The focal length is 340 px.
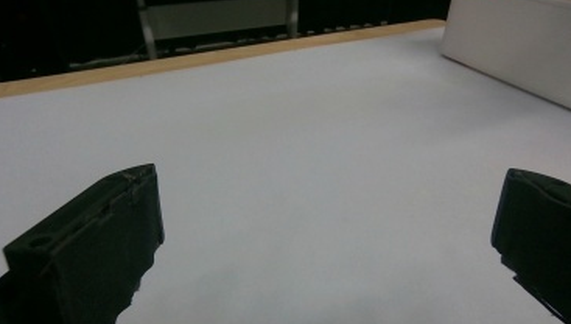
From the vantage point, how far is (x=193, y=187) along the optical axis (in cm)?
23.9

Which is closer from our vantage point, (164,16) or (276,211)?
(276,211)

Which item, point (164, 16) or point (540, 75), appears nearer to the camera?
point (540, 75)

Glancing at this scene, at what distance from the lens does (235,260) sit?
7.54 inches

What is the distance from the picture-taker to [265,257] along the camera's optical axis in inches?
7.60

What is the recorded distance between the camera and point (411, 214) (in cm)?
22.2

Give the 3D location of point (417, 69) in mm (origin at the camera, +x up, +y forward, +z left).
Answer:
(116, 421, -167)

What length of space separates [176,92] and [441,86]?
29.2cm

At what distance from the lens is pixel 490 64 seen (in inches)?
15.66

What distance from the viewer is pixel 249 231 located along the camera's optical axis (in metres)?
0.21

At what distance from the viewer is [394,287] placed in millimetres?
179

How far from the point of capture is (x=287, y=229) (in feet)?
0.69

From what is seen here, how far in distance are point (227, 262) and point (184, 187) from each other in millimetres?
73

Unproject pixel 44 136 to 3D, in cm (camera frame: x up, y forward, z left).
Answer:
(2.1, 28.6, 20.1)

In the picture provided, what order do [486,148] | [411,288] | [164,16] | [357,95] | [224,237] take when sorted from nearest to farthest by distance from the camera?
[411,288] → [224,237] → [486,148] → [357,95] → [164,16]

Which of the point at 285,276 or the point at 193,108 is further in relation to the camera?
the point at 193,108

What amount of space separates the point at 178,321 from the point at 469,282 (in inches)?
6.10

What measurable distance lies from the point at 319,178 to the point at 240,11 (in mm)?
1697

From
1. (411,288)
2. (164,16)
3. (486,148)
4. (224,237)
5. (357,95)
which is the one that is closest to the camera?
(411,288)

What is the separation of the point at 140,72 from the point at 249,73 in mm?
152

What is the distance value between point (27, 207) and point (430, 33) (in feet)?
1.85

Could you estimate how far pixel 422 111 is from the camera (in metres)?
0.33

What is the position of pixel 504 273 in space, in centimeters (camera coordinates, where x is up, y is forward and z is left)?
(-6.3, 18.7, -12.5)
